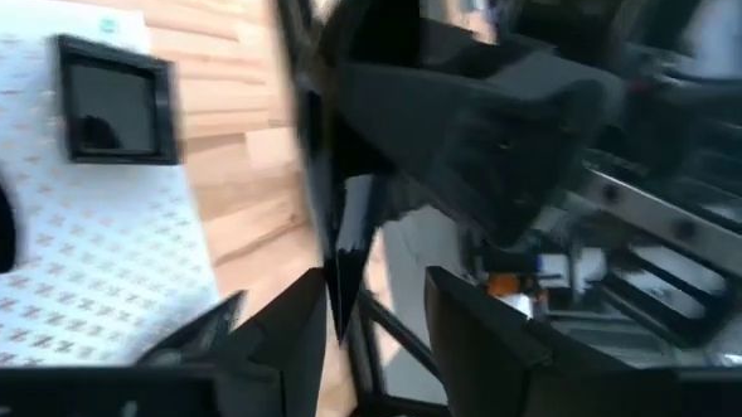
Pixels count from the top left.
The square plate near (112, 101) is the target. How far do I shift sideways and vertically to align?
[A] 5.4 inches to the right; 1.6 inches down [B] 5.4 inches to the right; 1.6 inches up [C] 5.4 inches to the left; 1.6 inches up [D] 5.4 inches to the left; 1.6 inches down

[C] 5.4 inches to the left; 1.6 inches up

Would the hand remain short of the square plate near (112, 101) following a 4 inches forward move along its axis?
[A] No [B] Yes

[B] Yes

